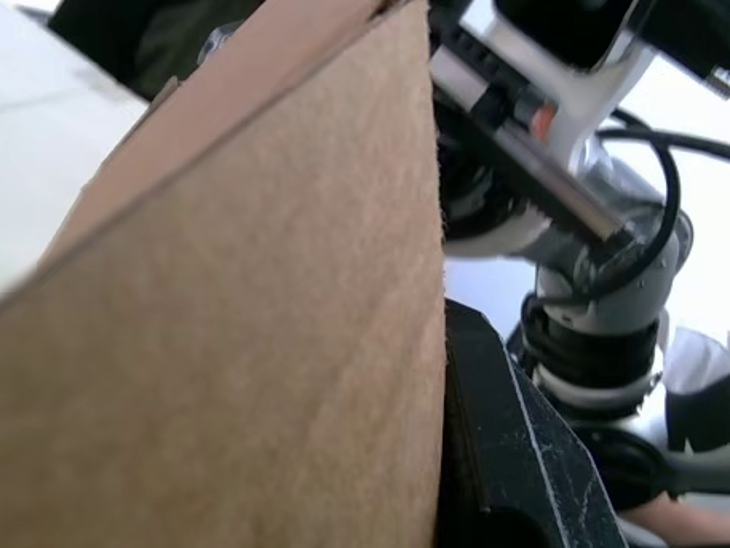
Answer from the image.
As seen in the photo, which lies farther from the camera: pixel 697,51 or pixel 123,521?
pixel 697,51
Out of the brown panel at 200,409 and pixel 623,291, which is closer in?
the brown panel at 200,409
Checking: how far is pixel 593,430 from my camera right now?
0.330 m
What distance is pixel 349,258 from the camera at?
0.061 m
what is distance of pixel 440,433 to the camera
0.064 m
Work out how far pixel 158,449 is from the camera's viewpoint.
0.048 m
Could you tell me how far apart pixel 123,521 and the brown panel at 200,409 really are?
0.010 m
